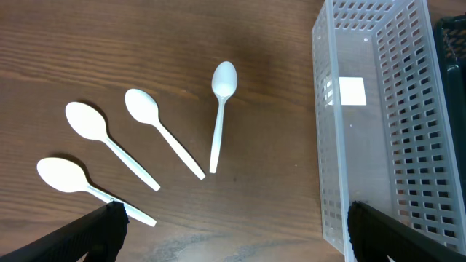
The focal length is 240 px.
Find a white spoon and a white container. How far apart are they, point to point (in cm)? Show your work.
White spoon: pixel (86, 120), depth ≈ 32.5 cm
White container: pixel (387, 160), depth ≈ 34.2 cm
Offset across the image ≈ 43.2 cm
Depth offset = 34.2 - 32.5 = 1.7 cm
Distance = √(offset across the image² + depth offset²) = √(43.2² + 1.7²) = 43.2 cm
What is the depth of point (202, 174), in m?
0.33
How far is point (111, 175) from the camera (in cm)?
31.8
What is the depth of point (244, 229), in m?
0.31
